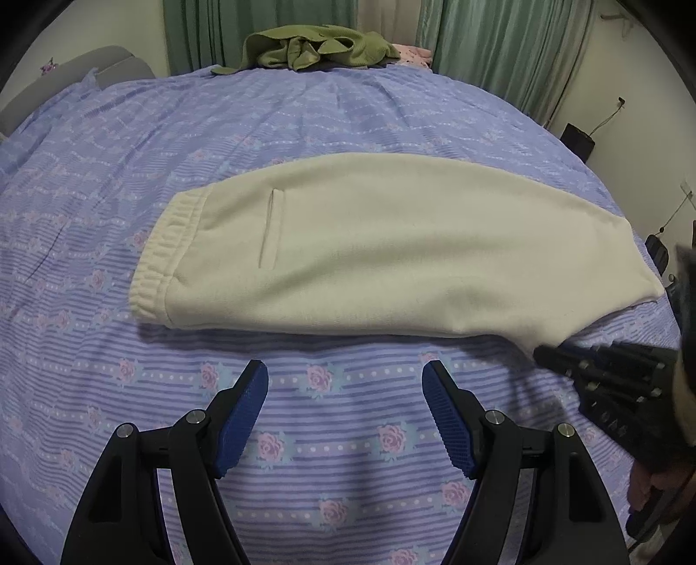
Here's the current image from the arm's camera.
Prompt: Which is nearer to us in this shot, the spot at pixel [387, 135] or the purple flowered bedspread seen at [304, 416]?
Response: The purple flowered bedspread seen at [304, 416]

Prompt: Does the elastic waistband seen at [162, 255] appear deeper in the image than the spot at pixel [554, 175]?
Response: Nope

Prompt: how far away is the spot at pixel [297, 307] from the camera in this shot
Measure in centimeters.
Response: Around 17.9 centimeters

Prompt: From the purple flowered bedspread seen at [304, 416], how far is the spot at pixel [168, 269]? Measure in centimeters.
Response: Around 14.8 centimeters

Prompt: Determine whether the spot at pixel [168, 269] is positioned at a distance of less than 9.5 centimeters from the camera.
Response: Nope

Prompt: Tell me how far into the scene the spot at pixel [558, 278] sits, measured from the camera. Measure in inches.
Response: Around 8.8 inches

